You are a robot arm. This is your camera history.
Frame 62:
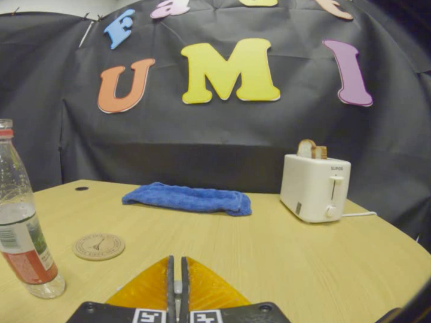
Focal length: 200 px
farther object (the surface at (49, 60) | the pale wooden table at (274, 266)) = the surface at (49, 60)
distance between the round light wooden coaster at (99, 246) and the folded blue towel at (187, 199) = 30 centimetres
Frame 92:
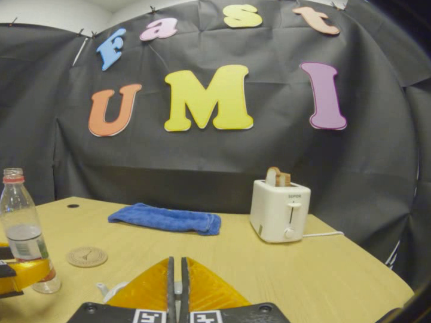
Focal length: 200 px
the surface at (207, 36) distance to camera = 73 centimetres
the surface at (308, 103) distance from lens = 60 centimetres
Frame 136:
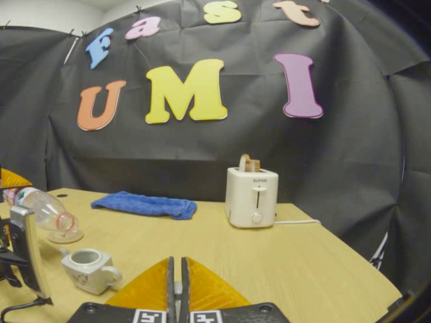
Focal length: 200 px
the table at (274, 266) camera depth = 29 centimetres
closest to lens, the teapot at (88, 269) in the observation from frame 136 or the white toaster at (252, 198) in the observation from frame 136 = the teapot
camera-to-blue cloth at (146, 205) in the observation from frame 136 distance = 60 centimetres
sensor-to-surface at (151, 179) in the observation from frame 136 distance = 75 centimetres
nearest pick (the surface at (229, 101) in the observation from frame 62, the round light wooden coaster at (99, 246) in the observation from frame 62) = the round light wooden coaster at (99, 246) in the observation from frame 62
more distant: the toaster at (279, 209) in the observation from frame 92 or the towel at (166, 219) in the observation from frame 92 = the towel
